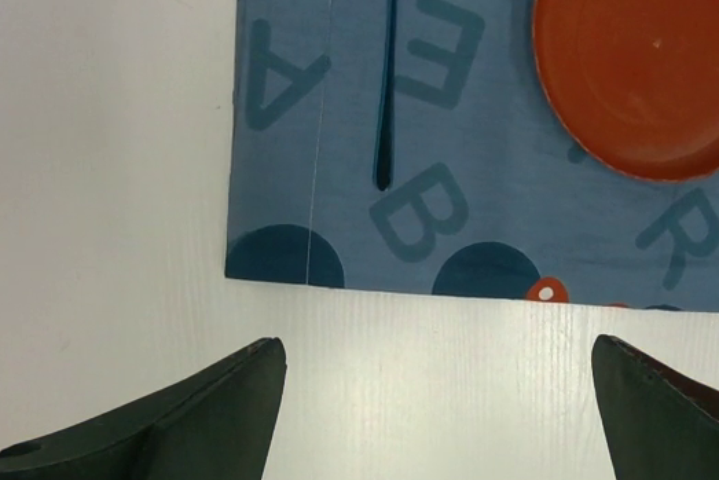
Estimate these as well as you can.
Current distance from fingertips to the red plate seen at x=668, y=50? Answer in centimetres.
About 28.5cm

